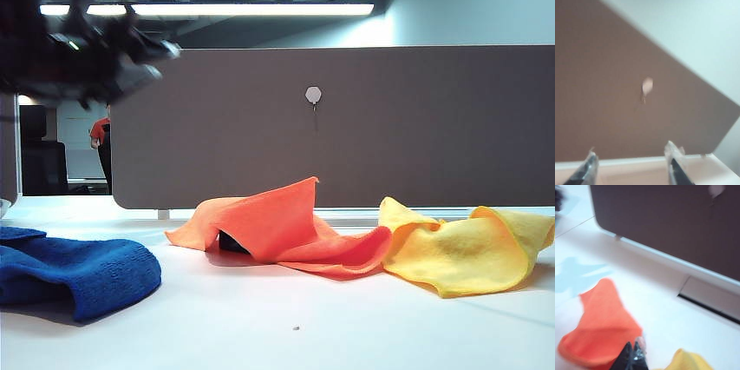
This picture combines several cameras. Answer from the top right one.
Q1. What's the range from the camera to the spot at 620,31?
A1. Depth: 12.2 inches.

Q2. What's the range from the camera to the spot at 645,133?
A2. Depth: 20.5 inches.

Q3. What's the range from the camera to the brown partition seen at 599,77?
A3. Depth: 13.1 inches.

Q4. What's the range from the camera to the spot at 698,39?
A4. Depth: 53.5 inches.

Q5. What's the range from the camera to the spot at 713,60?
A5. Depth: 50.7 inches.

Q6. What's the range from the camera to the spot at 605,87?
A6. Depth: 13.8 inches.

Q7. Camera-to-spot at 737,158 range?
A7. The spot at 737,158 sits about 48.1 inches away.

